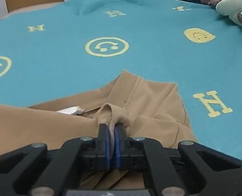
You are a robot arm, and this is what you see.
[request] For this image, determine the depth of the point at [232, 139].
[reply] ~21.0 cm.
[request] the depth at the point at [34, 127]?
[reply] ~14.4 cm.
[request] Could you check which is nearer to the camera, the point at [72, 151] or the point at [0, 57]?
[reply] The point at [72, 151].
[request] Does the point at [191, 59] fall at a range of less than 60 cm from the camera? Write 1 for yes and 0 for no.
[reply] 1
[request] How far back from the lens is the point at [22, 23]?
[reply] ~51.8 cm.
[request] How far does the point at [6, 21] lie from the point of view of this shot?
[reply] ~55.0 cm.
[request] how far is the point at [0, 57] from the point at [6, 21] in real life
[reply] ~25.0 cm.
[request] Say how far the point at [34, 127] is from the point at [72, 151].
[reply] ~7.0 cm.
